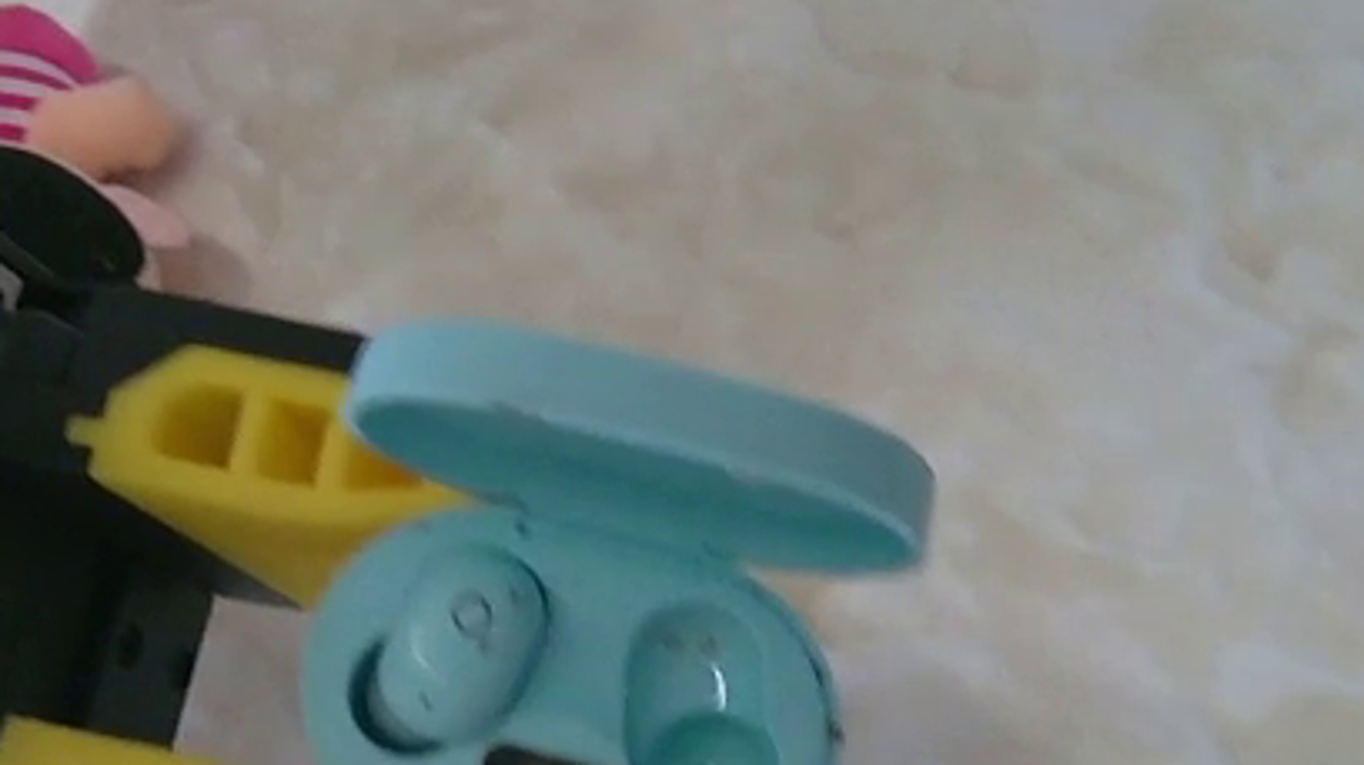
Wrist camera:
> Scrolling through this picture from its lower end, which of the pink-and-white striped soft toy at (1,75) or the pale blue earbud at (463,649) do you come across first?
the pale blue earbud
> Sweeping a ruler's edge top-to-bottom across the picture, which object does it meet first, the pale blue earbud at (463,649) or the pink-and-white striped soft toy at (1,75)?
the pink-and-white striped soft toy
